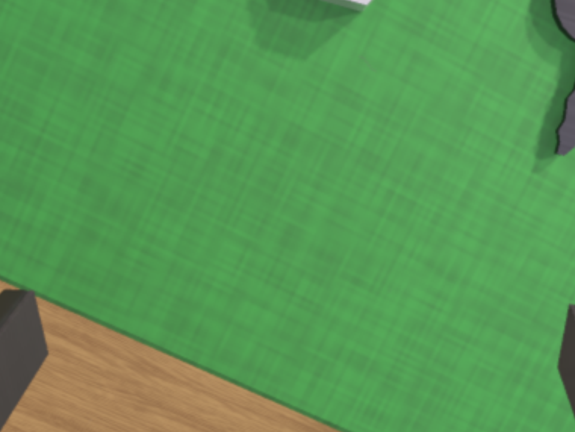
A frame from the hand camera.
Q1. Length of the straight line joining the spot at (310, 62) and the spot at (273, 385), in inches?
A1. Close to 3.3 inches.

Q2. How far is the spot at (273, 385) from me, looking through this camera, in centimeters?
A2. About 19.2 centimeters from the camera.

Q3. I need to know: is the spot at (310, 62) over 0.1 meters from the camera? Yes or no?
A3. yes

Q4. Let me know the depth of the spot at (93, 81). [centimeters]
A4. 18.4 centimeters.

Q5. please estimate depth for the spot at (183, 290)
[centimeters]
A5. About 19.0 centimeters from the camera.

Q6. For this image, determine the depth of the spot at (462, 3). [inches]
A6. It's 7.1 inches away.

